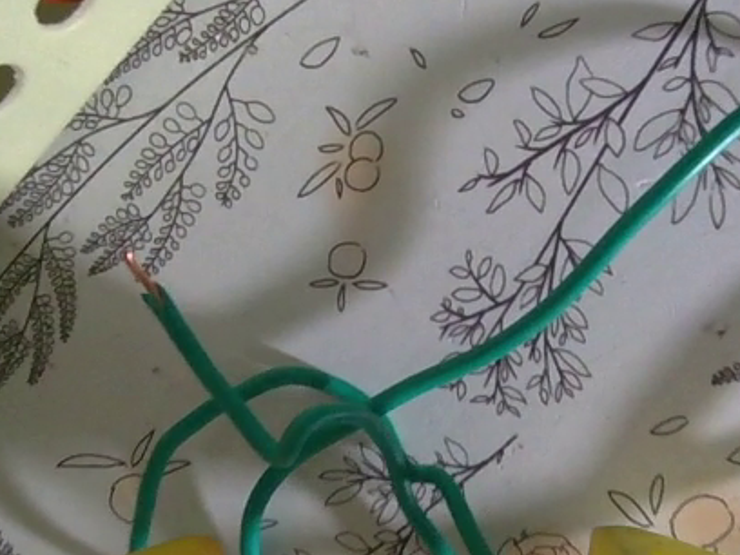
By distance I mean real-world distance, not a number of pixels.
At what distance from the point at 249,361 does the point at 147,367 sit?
0.055ft

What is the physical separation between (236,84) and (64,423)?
6.1 centimetres

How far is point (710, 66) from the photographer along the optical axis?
9.6cm

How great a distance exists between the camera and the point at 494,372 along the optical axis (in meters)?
0.103

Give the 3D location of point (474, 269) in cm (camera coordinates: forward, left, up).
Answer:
(10.3, -1.5, 0.1)

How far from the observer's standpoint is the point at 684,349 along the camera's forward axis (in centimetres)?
9.8

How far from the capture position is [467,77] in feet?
0.335

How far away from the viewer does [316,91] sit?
106mm

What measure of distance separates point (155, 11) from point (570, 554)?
99mm

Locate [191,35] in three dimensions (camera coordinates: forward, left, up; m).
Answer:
(0.109, 0.027, 0.036)

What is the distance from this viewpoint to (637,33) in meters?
0.098

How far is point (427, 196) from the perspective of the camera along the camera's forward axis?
0.104m

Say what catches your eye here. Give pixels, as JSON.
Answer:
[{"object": "loose green cable", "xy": [318, 423]}]

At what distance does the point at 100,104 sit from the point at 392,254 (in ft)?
0.169

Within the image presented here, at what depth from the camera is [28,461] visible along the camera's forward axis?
116 mm
